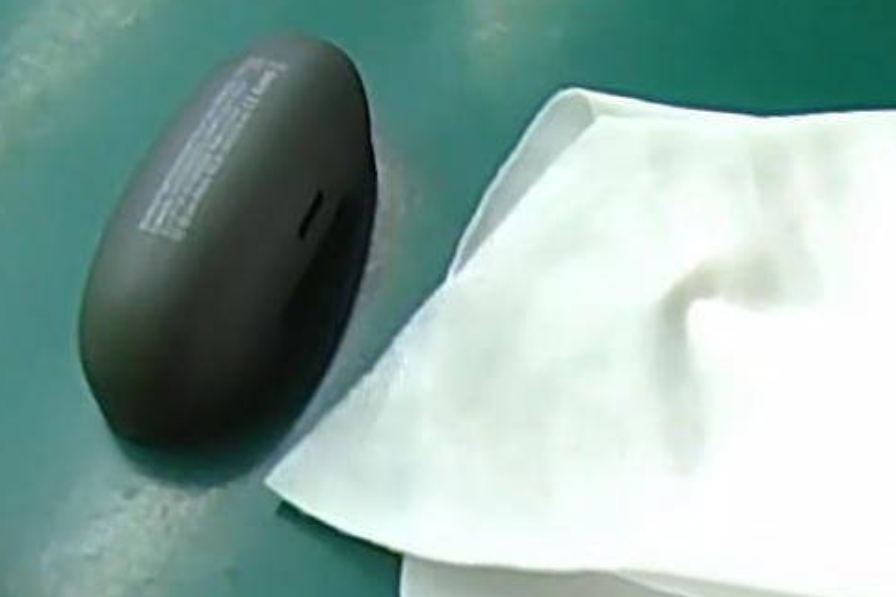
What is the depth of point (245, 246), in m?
0.18
